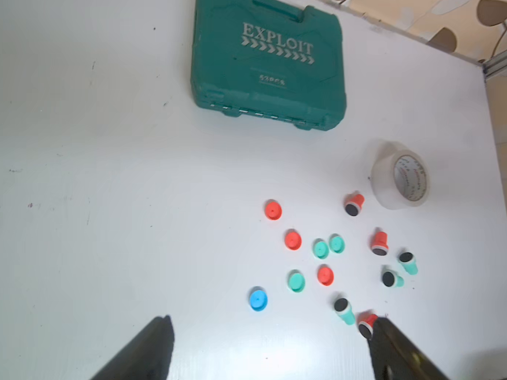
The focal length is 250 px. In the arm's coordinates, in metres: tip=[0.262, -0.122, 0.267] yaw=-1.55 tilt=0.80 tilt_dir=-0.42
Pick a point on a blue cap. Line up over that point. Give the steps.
Blue cap: at (257, 298)
Going straight down, the gripper lands at: (195, 276)
Gap right in the picture ≈ 0.087 m
Gap up in the picture ≈ -0.031 m
Picture right, in the arm's axes = (cos(yaw), sin(yaw)) = (cos(-1.55), sin(-1.55)) = (0.021, -1.000)
Picture up, in the arm's axes = (-sin(yaw), cos(yaw)) = (1.000, 0.021)
Move = gap right × picture right + gap up × picture up = 0.087 × (0.021, -1.000) + (-0.031) × (1.000, 0.021) = (-0.029, -0.088) m
Target = tip + move = (0.262, -0.122) + (-0.029, -0.088) = (0.233, -0.210) m
Length of the move = √((-0.029)² + (-0.088)²) = 0.093 m
Lined up already (within 0.02 m)? 0.093 ≥ 0.02, so no
